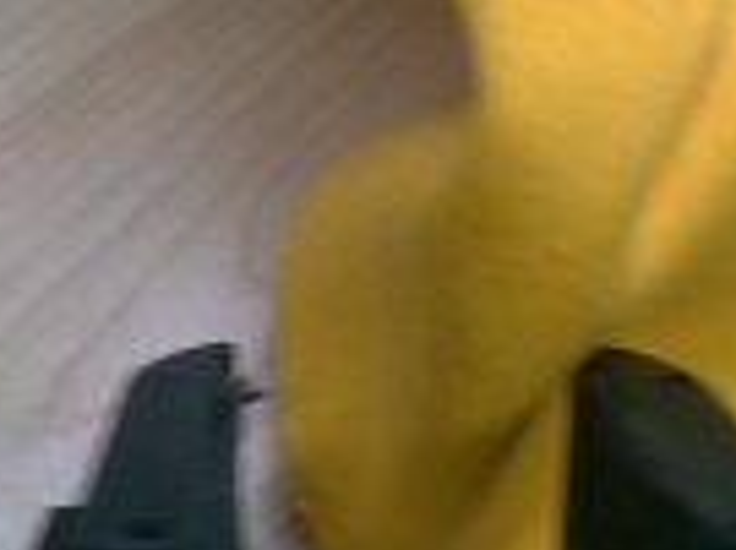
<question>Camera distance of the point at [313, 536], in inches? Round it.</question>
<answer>5 inches</answer>
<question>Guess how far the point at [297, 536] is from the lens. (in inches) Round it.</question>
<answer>5 inches</answer>
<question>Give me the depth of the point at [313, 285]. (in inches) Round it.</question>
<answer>4 inches</answer>
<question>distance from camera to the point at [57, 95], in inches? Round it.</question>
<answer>6 inches</answer>
